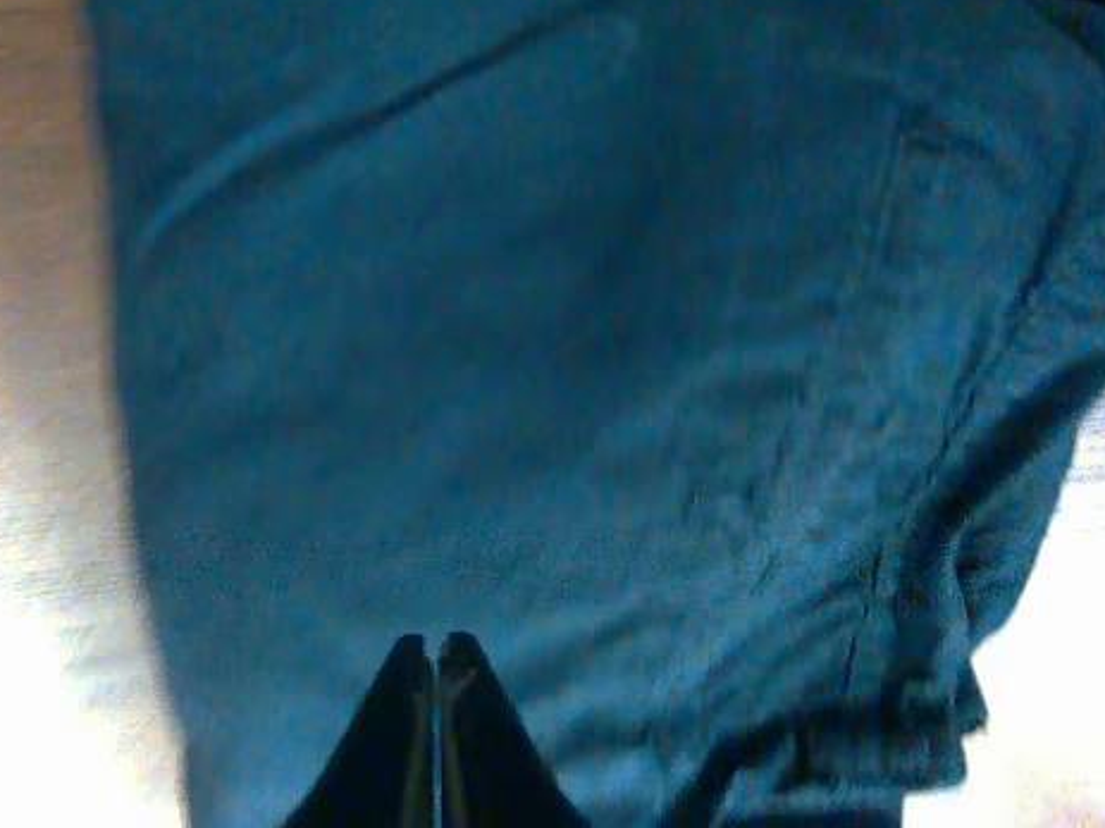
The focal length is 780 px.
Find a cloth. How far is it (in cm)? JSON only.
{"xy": [650, 270], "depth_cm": 19.5}
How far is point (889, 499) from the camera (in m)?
0.227
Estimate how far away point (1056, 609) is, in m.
0.264
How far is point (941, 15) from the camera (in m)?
0.180
